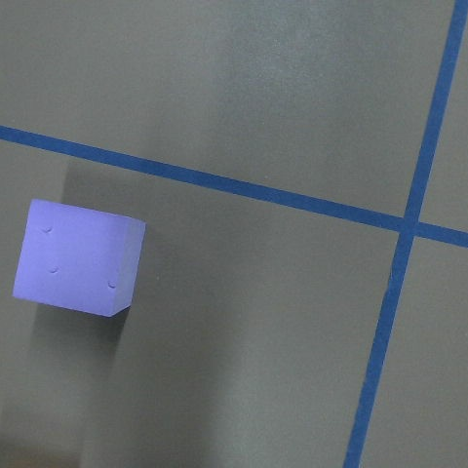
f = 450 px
Question: Give your best guess for how wide the purple block at (81,253) is. (Unit: mm)
Answer: Something like 75 mm.

Question: Estimate the distance between the camera and the purple block at (81,253). (Unit: mm)
Answer: Estimated at 266 mm.

